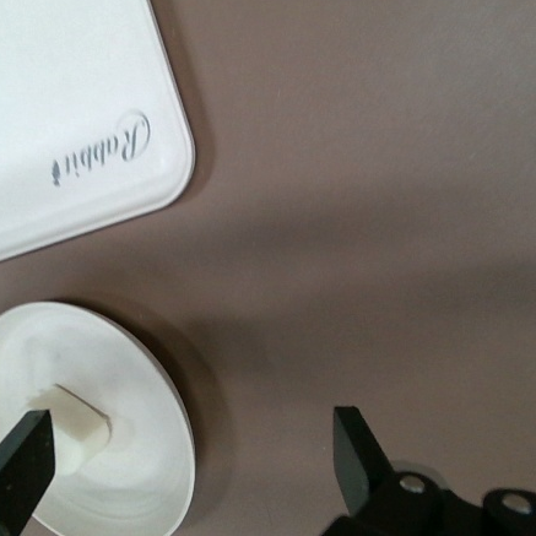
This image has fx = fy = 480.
(1) How far across, left or right, is the plate @ (151, 450) from the jaws?
a. left: 1.6 in
b. right: 1.6 in
Solution: a. left: 1.6 in
(2) distance left right from fingers to the bun @ (84, 421)?
a. right: 3.6 in
b. left: 3.6 in
Solution: b. left: 3.6 in
(3) Robot, how far forward along the gripper's pointing direction is the bun @ (84, 421) from your fingertips?
a. 3.9 in
b. 12.7 in
c. 2.2 in
d. 7.0 in
Solution: d. 7.0 in
(4) Estimate the vertical offset, in the end effector's frame, from the end-effector axis to the plate @ (151, 450).
a. up: 4.4 in
b. down: 4.4 in
Solution: b. down: 4.4 in
(5) What's the depth to the plate @ (151, 450)?
a. 13.5 in
b. 23.3 in
Solution: a. 13.5 in
